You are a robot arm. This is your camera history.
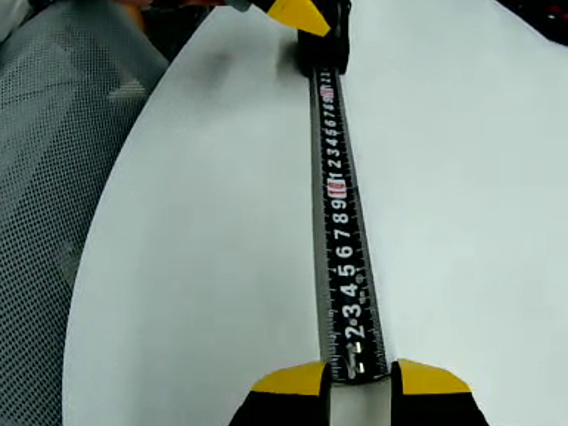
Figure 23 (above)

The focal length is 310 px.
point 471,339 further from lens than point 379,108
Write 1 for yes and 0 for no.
0
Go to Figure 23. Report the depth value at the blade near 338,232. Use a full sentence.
Seen from the camera, the blade near 338,232 lies at a depth of 15.8 cm.
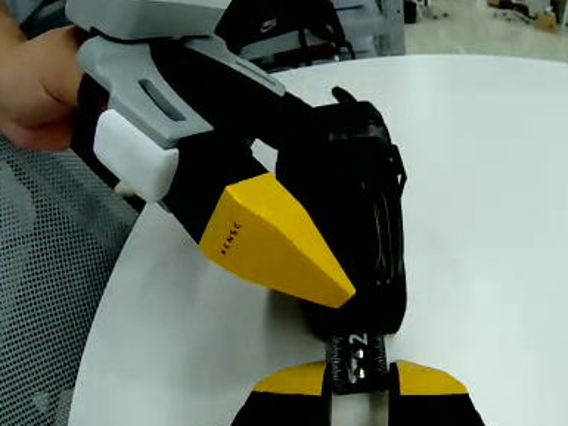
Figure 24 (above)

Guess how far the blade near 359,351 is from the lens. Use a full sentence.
The camera sees the blade near 359,351 at a depth of 11.5 cm.
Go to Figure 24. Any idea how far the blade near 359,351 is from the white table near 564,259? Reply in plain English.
Straight-line distance, the blade near 359,351 to the white table near 564,259: 12.9 cm.
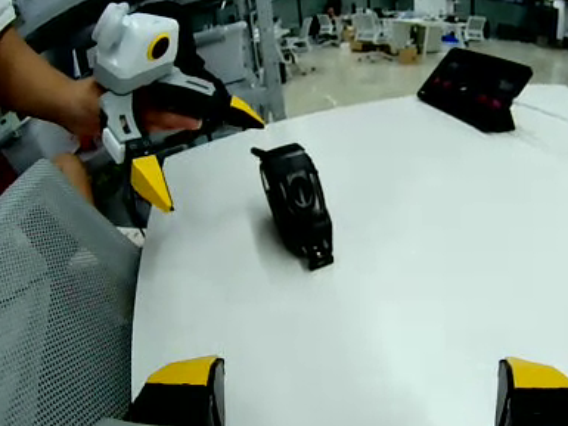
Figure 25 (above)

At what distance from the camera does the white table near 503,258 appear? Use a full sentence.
The white table near 503,258 is at a depth of 22.4 cm.
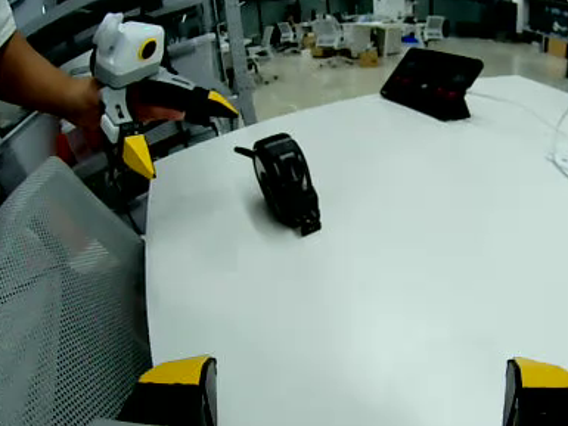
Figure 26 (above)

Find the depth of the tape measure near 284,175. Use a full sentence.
Along the camera's viewing axis, the tape measure near 284,175 is 31.2 cm out.
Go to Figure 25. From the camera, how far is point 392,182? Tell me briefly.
The camera depth at point 392,182 is 35.1 cm.
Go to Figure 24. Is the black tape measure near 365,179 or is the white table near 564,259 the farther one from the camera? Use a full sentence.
Of the black tape measure near 365,179 and the white table near 564,259, the camera is farther from the white table.
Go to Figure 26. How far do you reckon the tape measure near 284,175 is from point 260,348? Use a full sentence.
Taking depth into account, the tape measure near 284,175 and point 260,348 are 16.7 cm apart.
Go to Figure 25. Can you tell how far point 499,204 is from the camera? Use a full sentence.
Relative to the camera, point 499,204 sits at a depth of 27.9 cm.
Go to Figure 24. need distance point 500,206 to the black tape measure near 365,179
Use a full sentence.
The black tape measure near 365,179 lies at a distance from point 500,206 of about 12.6 cm.
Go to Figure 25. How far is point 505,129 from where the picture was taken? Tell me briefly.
Measured from the camera, point 505,129 is 40.7 cm away.
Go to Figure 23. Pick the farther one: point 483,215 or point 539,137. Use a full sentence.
Of point 483,215 and point 539,137, the one farther from the camera is point 539,137.
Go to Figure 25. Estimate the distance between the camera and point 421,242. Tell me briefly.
In camera coordinates, point 421,242 has a depth of 26.5 cm.
